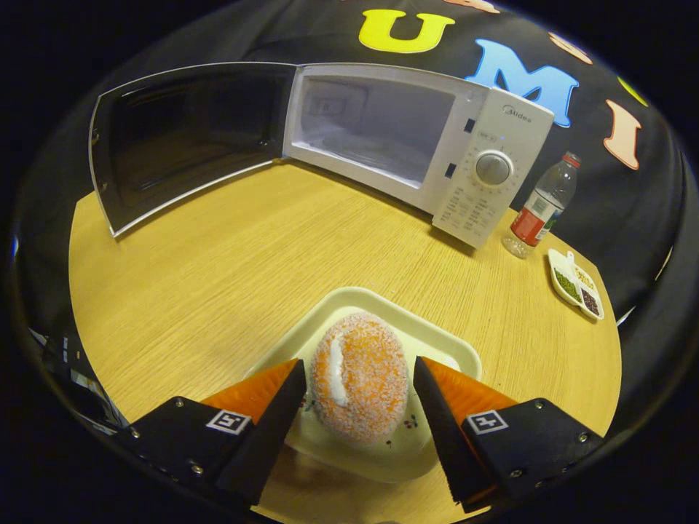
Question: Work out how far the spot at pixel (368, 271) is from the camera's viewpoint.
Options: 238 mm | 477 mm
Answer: 238 mm

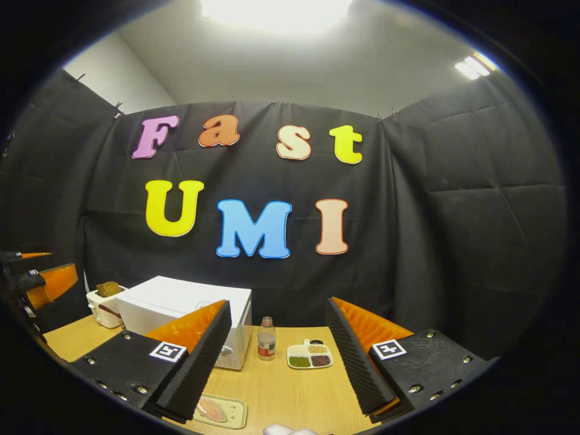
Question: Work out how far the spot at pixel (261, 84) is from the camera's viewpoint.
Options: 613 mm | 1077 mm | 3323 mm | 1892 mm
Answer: 1892 mm

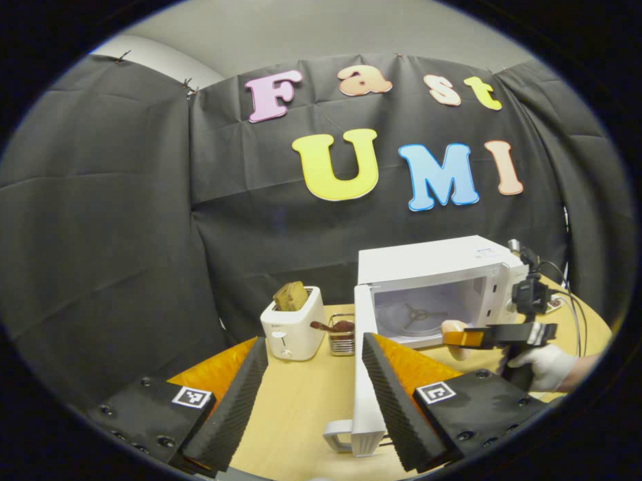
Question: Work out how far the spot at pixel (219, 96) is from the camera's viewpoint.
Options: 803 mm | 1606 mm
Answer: 803 mm

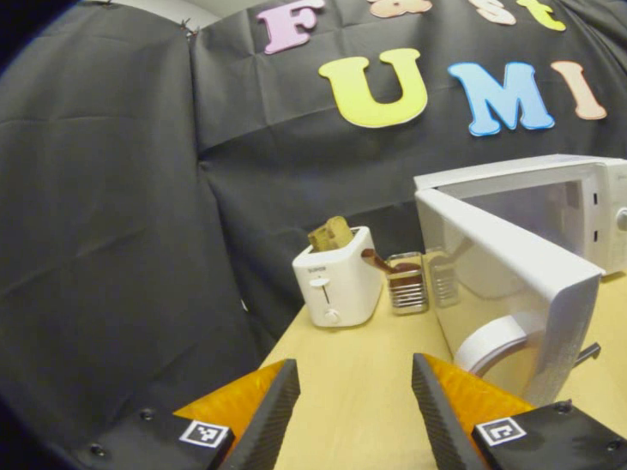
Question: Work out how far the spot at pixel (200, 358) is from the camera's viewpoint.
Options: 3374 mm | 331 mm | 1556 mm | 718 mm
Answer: 718 mm

